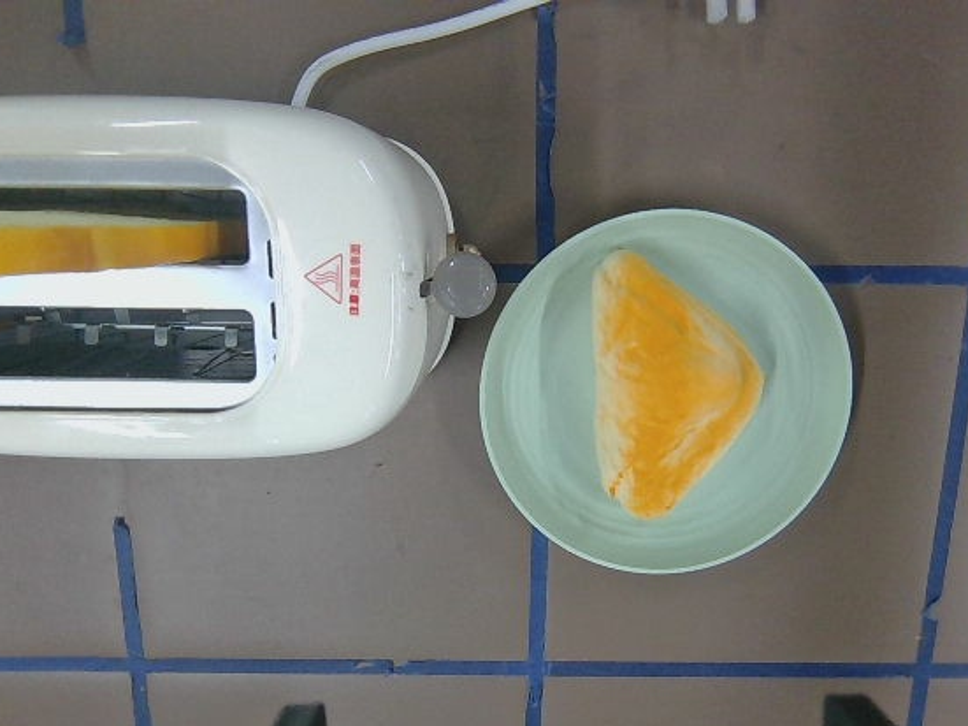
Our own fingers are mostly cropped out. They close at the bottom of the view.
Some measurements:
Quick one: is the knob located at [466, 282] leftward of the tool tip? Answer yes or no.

yes

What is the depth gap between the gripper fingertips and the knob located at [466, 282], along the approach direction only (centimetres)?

15.7 centimetres.

